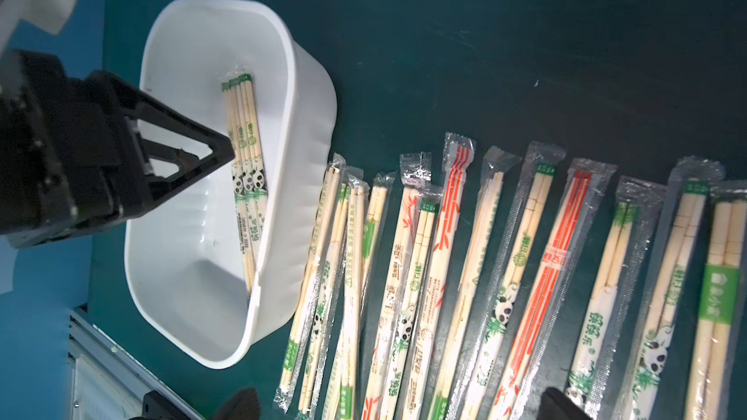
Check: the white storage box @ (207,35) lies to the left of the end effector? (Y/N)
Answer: Y
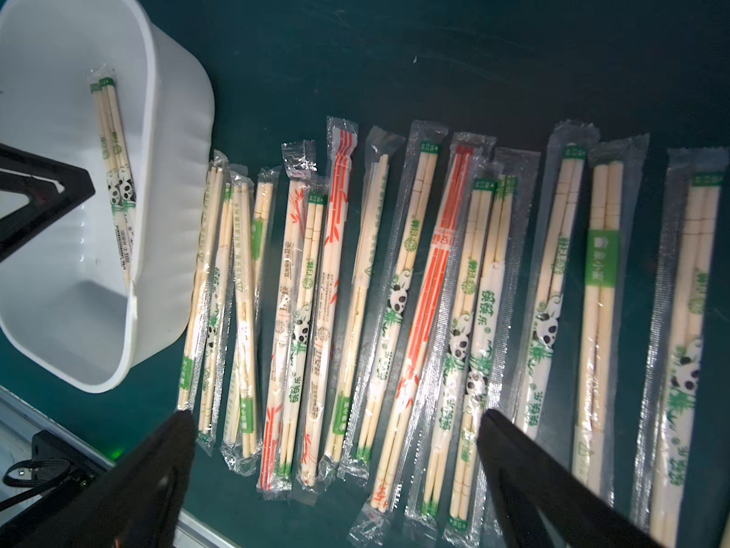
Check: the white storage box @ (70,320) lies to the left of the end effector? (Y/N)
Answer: Y
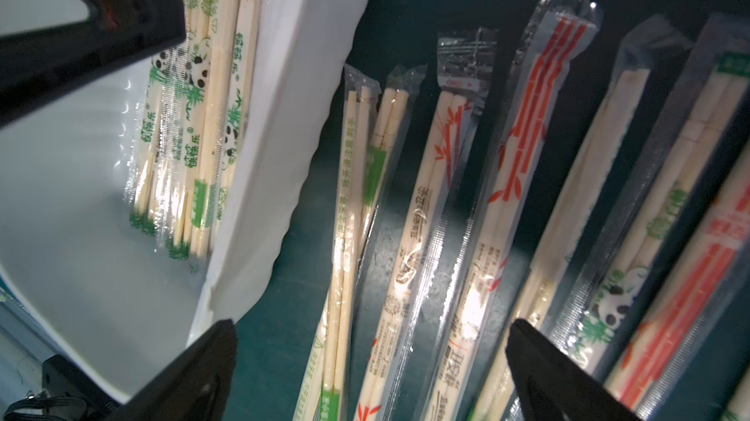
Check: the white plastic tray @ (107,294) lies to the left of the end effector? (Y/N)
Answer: Y
